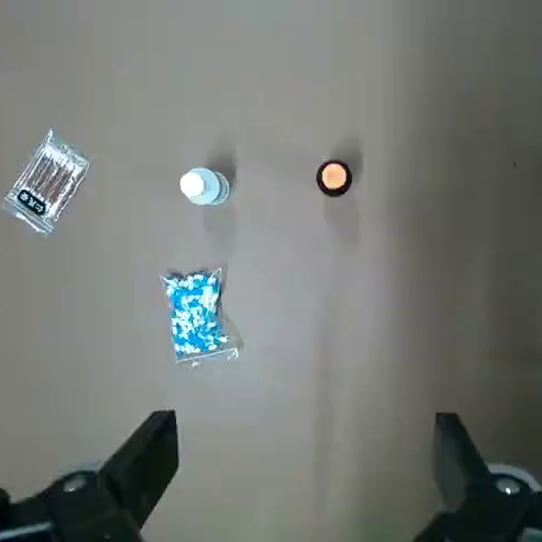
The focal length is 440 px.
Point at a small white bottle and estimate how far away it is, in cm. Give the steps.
Location: (206, 186)
Edges: (204, 167), (204, 204)
Span in pixels = 204 − 167 = 37 px
Real span ≈ 4.6 cm
Distance from the camera = focal length × real span ÷ span in pixels = 440 × 4.6 ÷ 37 = 54.7 cm
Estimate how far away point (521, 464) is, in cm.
67.2
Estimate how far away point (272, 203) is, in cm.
61.8
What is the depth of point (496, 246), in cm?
62.5
